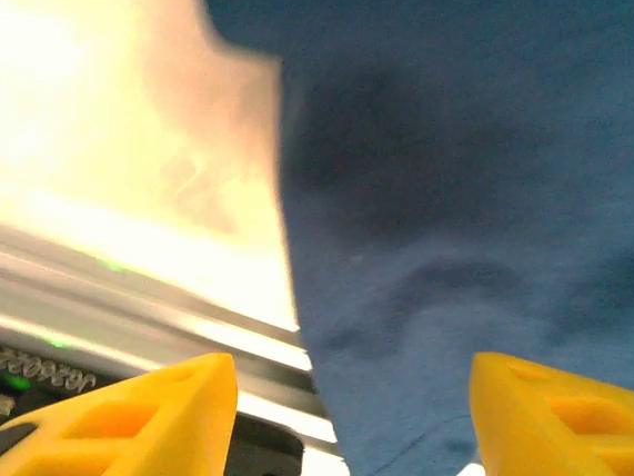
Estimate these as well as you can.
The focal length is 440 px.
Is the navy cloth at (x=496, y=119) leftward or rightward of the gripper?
right

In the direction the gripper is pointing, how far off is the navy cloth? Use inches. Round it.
1 inch

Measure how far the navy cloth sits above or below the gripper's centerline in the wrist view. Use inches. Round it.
up 2 inches

